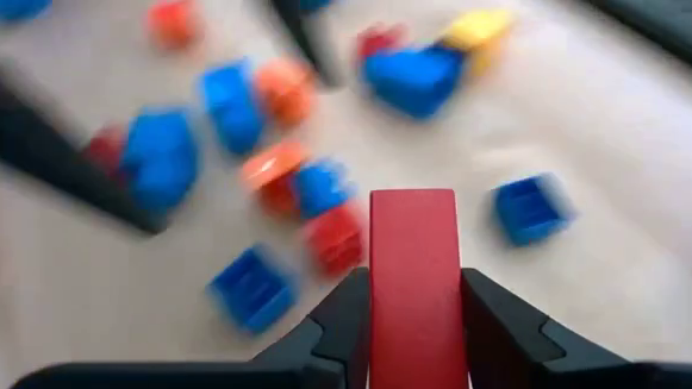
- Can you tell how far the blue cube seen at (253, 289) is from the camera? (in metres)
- 0.194 metres
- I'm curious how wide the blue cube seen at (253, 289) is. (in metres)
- 0.031 metres
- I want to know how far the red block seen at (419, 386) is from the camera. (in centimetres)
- 8.8 centimetres
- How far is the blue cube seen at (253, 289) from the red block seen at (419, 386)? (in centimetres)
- 12.9 centimetres
